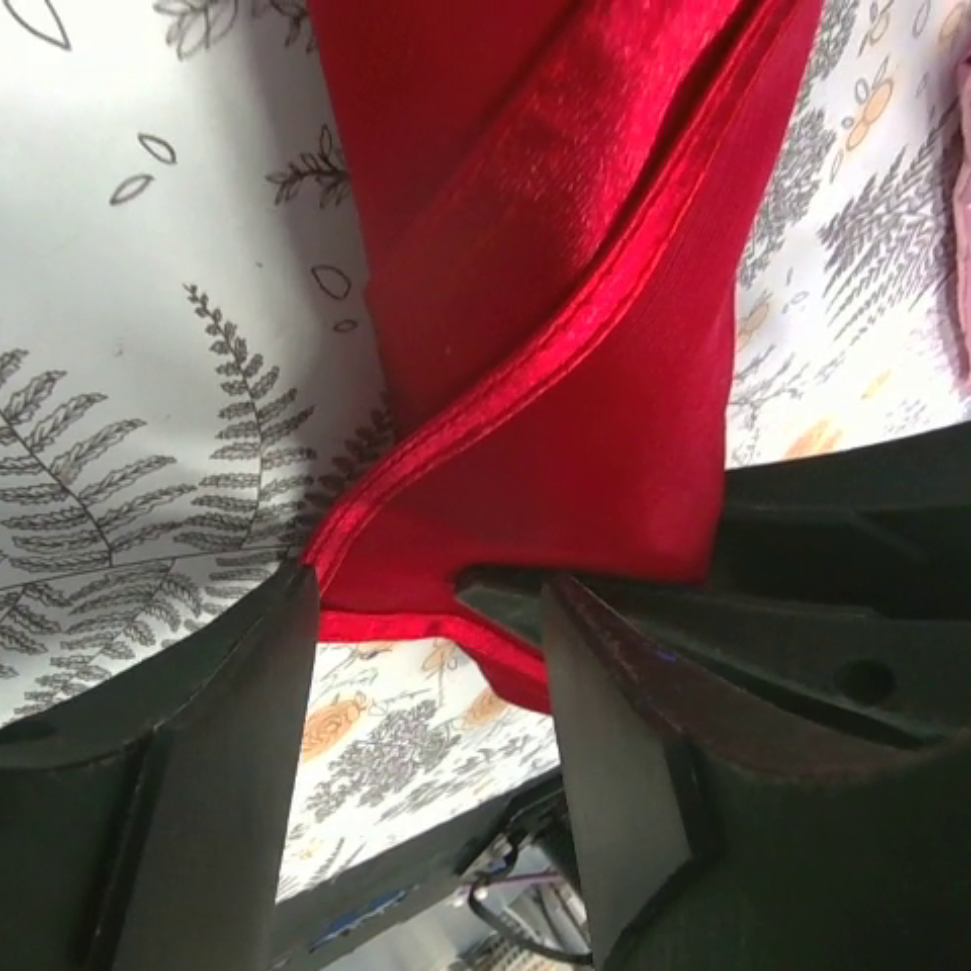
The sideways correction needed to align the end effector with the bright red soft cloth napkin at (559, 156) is 1.5 centimetres to the right.
